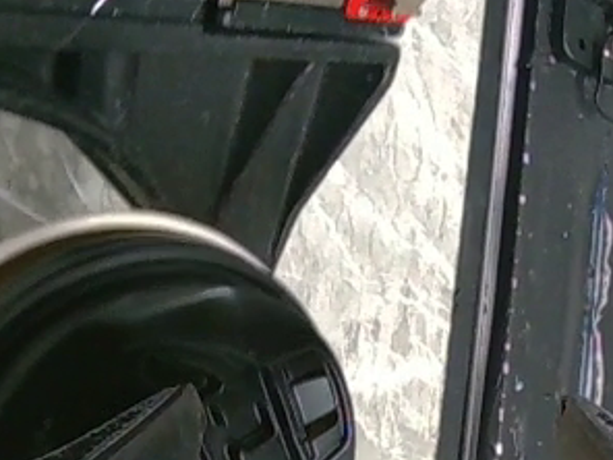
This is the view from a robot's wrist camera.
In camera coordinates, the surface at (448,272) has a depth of 36.3 cm.
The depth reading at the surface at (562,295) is 40.3 cm.
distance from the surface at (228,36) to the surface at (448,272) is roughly 23.9 cm
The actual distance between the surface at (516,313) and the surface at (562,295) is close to 3.6 cm.
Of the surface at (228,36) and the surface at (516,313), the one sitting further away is the surface at (516,313).
